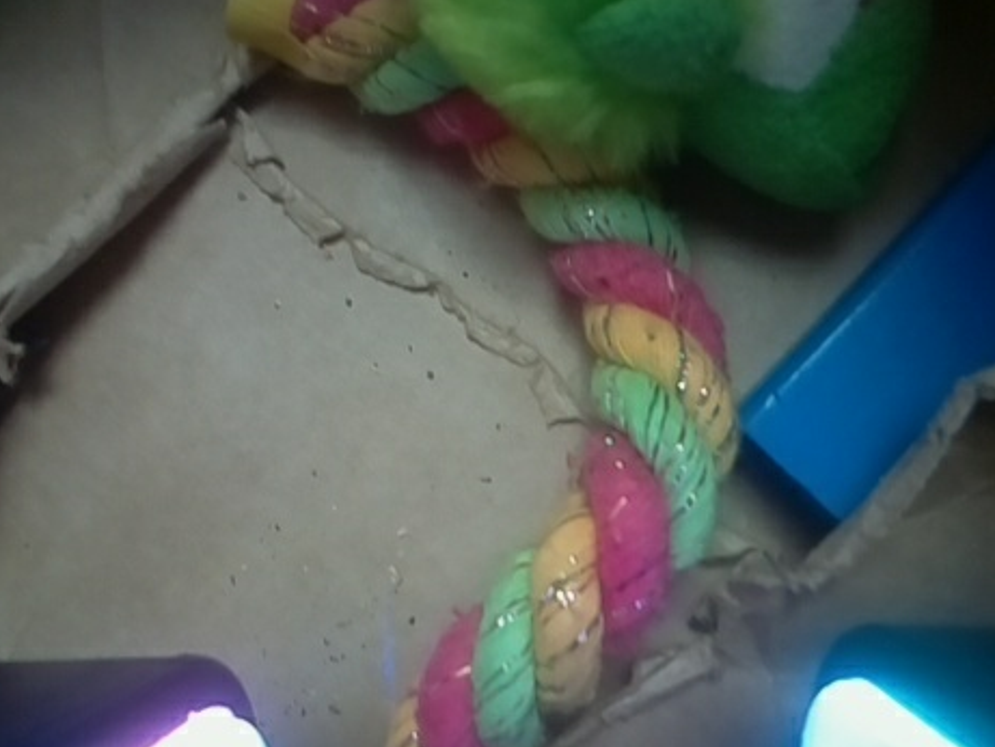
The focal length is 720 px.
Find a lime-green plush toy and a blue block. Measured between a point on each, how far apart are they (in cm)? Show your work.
Lime-green plush toy: pixel (642, 33), depth ≈ 6.7 cm
Blue block: pixel (944, 335), depth ≈ 8.7 cm
Offset in the image plane ≈ 4.9 cm
Depth offset = 8.7 - 6.7 = 2.0 cm
Distance = √(offset in the image plane² + depth offset²) = √(4.9² + 2.0²) = 5.3 cm
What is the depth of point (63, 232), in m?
0.097
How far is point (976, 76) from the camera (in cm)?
9.7
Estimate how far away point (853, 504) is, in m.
0.086
